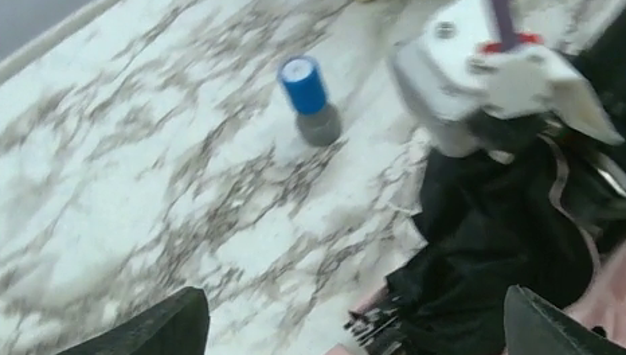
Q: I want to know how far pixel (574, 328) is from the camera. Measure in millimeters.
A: 104 mm
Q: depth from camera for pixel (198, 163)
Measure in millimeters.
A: 467 mm
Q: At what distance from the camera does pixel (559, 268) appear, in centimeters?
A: 23.4 cm
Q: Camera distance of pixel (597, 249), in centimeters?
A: 24.8 cm
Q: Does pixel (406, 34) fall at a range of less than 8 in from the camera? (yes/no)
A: No
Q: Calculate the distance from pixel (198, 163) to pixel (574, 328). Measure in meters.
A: 0.390 m
